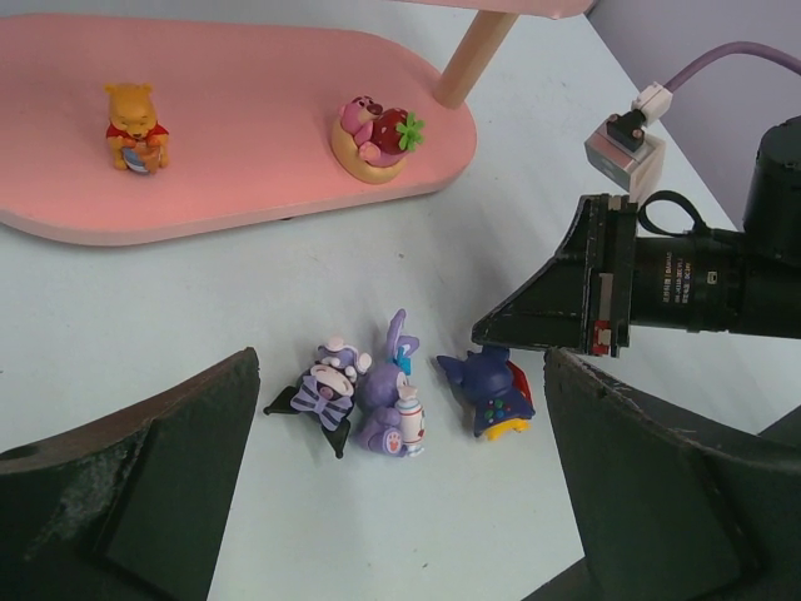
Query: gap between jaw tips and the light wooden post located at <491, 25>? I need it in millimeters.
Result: From the end effector fingertips to the light wooden post located at <491, 25> it is 347 millimeters.
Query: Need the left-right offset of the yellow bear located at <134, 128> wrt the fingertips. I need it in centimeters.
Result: The lateral move that lines the hand up with the yellow bear located at <134, 128> is 14.6 centimeters to the left.
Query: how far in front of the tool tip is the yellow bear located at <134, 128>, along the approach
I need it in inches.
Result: Counting only the direction the gripper points, the yellow bear located at <134, 128> is ahead of the jaw tips by 6.4 inches.
